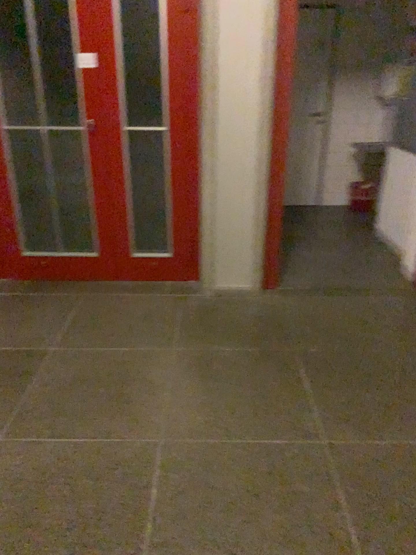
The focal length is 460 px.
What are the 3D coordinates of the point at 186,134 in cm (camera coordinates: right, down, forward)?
(-13, -88, 296)

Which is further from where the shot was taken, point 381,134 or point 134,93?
point 381,134

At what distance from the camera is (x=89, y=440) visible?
6.18 feet

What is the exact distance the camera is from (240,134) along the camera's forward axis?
2.76 m

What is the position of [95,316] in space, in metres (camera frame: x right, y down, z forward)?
(-0.69, 0.28, 2.85)

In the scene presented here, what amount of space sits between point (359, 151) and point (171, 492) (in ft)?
12.6

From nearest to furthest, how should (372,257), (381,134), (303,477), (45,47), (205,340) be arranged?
1. (303,477)
2. (205,340)
3. (45,47)
4. (372,257)
5. (381,134)

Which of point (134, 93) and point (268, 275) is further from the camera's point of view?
point (268, 275)

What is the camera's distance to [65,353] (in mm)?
2469

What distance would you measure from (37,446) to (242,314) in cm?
145

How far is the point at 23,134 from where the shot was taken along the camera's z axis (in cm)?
302

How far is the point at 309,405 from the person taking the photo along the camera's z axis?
2086mm

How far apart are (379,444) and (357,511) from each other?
0.37 m

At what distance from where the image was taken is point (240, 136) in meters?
2.77

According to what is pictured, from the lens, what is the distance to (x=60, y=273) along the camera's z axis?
334 centimetres

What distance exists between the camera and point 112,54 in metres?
2.82

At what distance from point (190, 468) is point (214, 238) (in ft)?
5.23

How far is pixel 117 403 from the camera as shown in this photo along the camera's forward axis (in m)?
2.09

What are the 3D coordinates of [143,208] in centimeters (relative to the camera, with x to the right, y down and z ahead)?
(-45, -44, 321)

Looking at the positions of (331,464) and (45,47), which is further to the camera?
(45,47)

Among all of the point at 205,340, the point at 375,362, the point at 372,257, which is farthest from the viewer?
the point at 372,257

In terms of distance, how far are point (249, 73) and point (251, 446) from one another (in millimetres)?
1998

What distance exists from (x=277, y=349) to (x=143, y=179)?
4.80 feet
